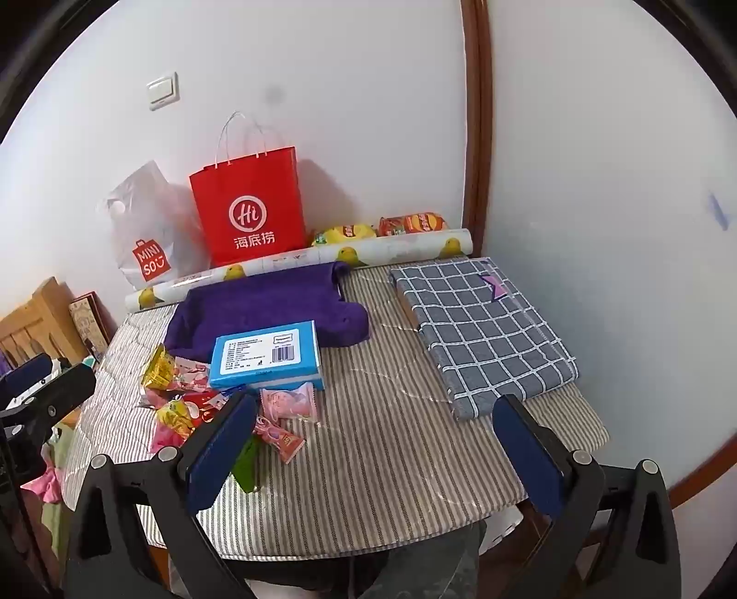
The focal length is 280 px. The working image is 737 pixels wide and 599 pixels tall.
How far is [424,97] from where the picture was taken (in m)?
0.559

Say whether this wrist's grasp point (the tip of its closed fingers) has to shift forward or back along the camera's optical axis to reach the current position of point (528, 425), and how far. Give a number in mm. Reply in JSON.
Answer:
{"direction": "back", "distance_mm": 47}

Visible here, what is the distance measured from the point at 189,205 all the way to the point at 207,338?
0.379 metres

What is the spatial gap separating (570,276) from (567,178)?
19.9cm

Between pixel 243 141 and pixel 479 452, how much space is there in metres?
0.767

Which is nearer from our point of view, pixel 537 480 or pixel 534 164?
pixel 537 480

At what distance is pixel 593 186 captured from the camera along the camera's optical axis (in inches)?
14.01

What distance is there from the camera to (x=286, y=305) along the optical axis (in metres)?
0.532

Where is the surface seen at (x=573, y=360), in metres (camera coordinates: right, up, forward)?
(0.316, -0.074, 0.367)

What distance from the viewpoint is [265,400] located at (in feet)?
1.120

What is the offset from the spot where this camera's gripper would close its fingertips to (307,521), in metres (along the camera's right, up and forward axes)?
(-0.073, -0.186, 0.109)

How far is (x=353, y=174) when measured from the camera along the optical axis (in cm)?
65.8

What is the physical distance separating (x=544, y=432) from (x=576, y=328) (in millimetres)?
539

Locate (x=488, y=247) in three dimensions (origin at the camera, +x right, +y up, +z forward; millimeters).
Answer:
(332, 194, 767)

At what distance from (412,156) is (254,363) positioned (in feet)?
2.056

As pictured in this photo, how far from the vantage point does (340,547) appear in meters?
0.218

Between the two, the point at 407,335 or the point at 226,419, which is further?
the point at 407,335

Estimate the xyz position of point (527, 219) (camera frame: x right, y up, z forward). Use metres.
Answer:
(0.357, 0.222, 0.571)

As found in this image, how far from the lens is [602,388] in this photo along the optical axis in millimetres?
407

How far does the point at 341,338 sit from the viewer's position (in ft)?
1.434

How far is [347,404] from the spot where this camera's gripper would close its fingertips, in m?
0.250

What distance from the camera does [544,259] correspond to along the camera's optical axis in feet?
1.791

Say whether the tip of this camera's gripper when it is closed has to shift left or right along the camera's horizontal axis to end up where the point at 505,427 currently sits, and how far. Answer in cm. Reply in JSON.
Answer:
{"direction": "right", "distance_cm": 5.0}

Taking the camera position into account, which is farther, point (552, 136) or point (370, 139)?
point (370, 139)

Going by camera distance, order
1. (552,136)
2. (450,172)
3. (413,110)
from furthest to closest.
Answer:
(450,172) → (413,110) → (552,136)

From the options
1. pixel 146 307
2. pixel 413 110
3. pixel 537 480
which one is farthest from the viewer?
pixel 413 110

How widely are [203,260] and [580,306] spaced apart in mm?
840
